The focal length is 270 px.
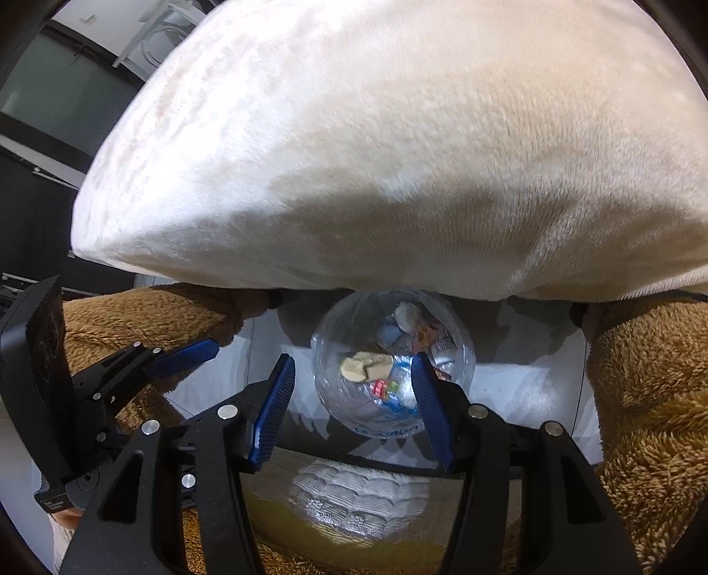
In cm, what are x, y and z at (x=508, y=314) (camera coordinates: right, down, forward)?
(30.1, 3.9, 45.6)

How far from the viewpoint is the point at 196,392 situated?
756 millimetres

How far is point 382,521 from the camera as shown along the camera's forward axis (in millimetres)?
260

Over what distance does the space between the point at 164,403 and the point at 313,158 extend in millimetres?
315

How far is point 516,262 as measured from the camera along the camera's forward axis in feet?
0.434

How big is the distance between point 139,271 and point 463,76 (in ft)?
1.307

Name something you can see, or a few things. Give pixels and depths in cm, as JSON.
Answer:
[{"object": "white quilted slipper", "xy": [354, 504], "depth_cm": 29.9}, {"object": "bin", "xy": [393, 362], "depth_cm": 50.5}]

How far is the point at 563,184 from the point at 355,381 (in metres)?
0.481

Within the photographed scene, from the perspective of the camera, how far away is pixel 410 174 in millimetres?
98

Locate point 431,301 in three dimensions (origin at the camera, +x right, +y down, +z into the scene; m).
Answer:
(0.116, 0.011, 0.376)

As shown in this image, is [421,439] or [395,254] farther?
[421,439]

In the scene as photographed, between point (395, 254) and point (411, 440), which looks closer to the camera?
point (395, 254)

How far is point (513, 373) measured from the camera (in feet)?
1.426

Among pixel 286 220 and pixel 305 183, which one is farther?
pixel 286 220

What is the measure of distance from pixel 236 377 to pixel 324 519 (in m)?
0.526

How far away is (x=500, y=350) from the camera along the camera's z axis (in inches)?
17.84

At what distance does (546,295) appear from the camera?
0.168 metres

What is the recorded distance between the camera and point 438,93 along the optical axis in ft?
0.262
